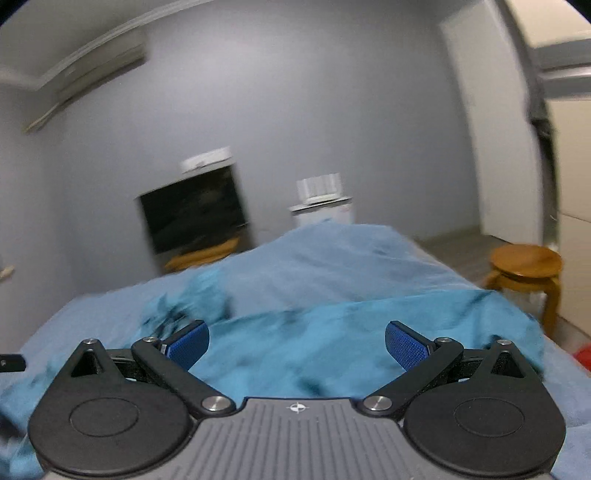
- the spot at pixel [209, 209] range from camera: 193.6 cm
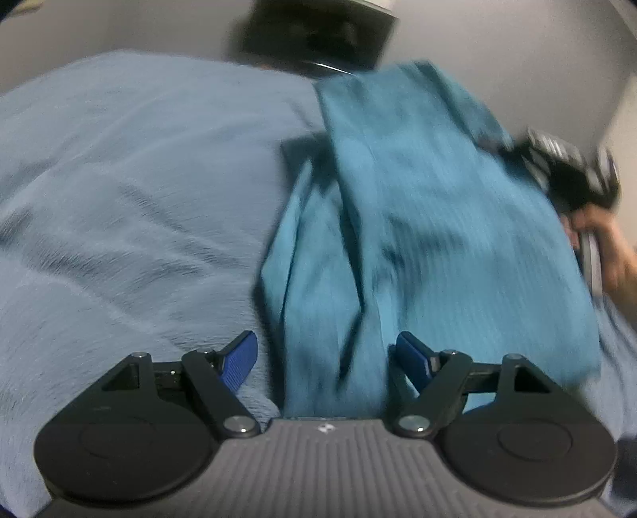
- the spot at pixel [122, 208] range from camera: 20.1 cm
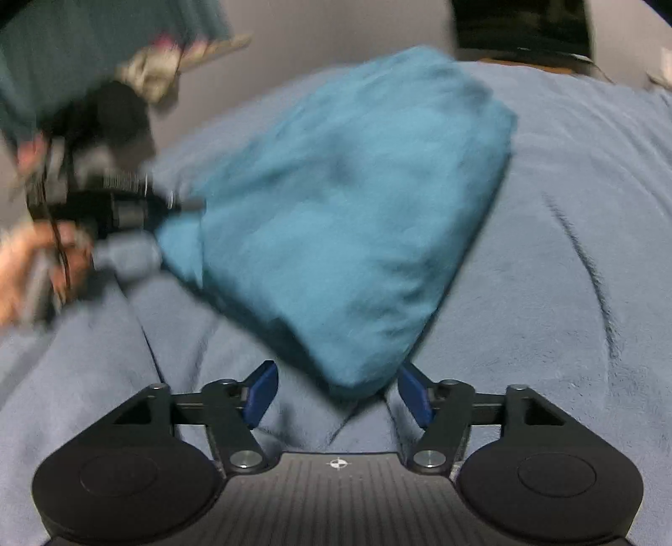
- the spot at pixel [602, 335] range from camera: 17.8 cm
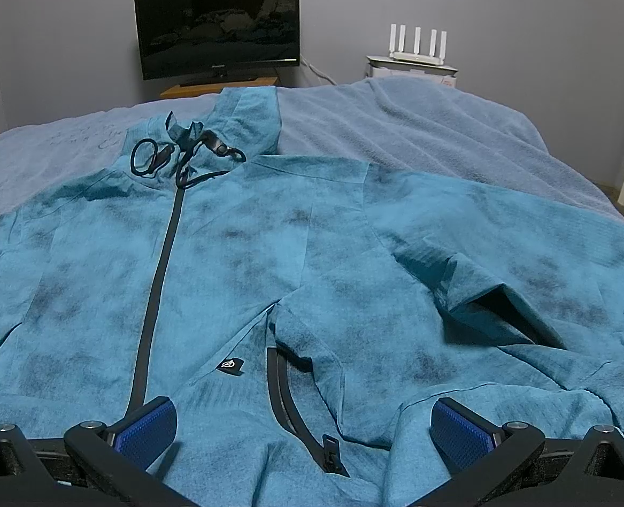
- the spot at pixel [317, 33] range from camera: 183.3 cm
